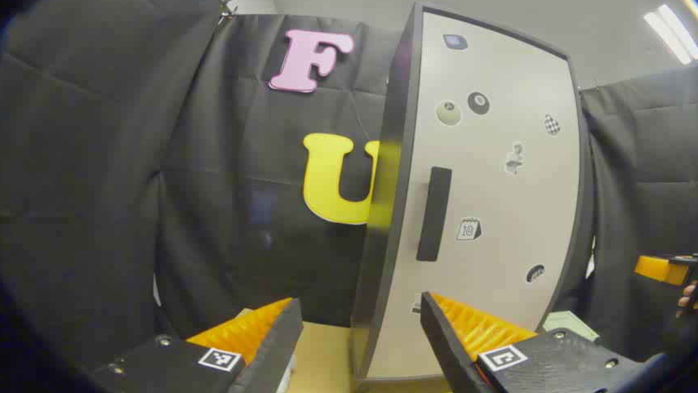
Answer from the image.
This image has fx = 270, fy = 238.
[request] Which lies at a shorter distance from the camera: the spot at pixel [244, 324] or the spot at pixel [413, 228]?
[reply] The spot at pixel [244, 324], I think.
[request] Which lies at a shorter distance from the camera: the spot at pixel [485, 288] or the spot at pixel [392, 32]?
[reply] The spot at pixel [485, 288], I think.
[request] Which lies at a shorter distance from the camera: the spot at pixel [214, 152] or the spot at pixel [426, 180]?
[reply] The spot at pixel [426, 180], I think.
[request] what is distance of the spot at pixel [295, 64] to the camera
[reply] Close to 0.859 m.
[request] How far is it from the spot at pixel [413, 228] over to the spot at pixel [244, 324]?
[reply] I get 0.299 m.
